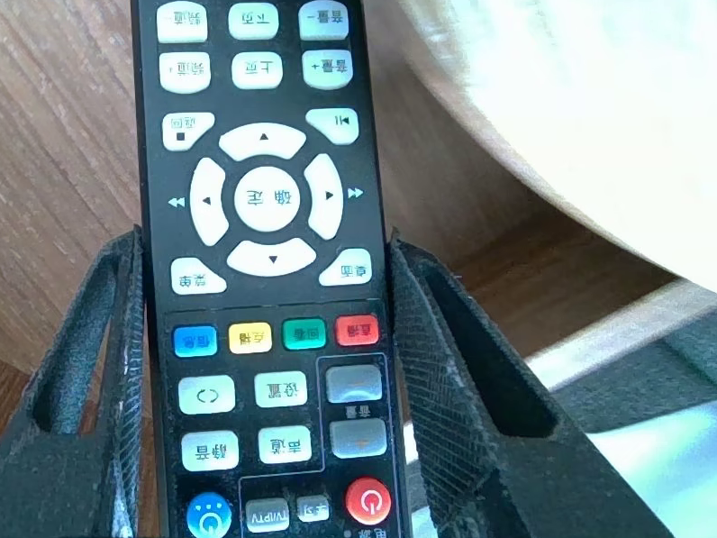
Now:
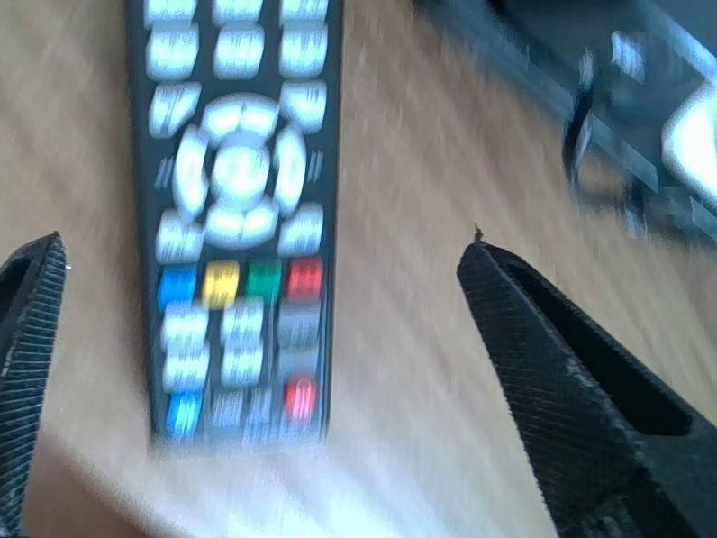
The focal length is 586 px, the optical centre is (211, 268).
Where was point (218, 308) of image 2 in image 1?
moved
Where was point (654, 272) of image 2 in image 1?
out of view
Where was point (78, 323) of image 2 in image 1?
out of view
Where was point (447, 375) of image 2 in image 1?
out of view
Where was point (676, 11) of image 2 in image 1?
out of view
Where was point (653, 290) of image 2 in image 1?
out of view
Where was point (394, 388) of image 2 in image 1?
out of view
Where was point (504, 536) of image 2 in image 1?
out of view
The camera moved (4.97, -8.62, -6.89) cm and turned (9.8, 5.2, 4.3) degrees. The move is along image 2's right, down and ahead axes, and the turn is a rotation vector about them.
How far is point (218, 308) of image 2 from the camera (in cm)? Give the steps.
In image 1: it moved, so can't triangulate
Depth ≈ 14.6 cm
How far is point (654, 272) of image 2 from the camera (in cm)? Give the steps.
In image 1: out of view, so can't triangulate
Depth ≈ 16.8 cm
